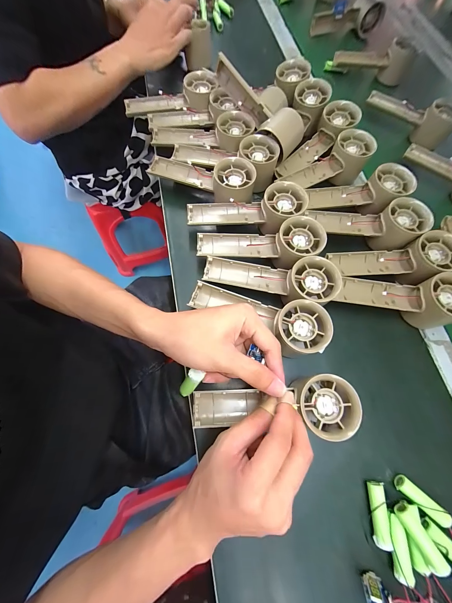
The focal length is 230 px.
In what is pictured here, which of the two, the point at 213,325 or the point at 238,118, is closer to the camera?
the point at 213,325

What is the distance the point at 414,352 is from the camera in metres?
0.290

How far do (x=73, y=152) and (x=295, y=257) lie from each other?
0.640m

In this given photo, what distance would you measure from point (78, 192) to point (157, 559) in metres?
0.835

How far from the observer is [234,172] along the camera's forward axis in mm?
324

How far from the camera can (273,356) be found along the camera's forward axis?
206 millimetres

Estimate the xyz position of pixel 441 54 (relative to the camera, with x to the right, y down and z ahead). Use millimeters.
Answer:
(535, -612, 572)

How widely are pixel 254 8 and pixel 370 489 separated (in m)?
0.929

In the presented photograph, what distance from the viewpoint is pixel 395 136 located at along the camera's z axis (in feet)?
1.501

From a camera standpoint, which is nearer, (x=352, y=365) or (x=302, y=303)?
(x=302, y=303)

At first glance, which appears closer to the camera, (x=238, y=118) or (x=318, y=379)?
(x=318, y=379)

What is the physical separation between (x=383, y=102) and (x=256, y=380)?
55.9 centimetres

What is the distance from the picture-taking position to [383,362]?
0.951 feet

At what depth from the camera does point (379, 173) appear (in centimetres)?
32.6

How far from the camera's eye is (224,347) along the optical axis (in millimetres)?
192

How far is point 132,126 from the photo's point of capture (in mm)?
565

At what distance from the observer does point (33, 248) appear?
28.4cm

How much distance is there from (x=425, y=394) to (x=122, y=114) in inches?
30.42

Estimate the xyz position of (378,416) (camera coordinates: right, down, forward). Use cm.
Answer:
(17.9, 13.4, 27.1)

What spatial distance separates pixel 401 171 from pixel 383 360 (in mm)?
263

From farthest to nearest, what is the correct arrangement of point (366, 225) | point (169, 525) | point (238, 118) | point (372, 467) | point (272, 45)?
point (272, 45) → point (238, 118) → point (366, 225) → point (372, 467) → point (169, 525)

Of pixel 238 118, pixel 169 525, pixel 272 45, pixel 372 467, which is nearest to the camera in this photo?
pixel 169 525

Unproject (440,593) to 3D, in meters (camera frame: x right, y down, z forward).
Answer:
(0.199, 0.270, 0.213)
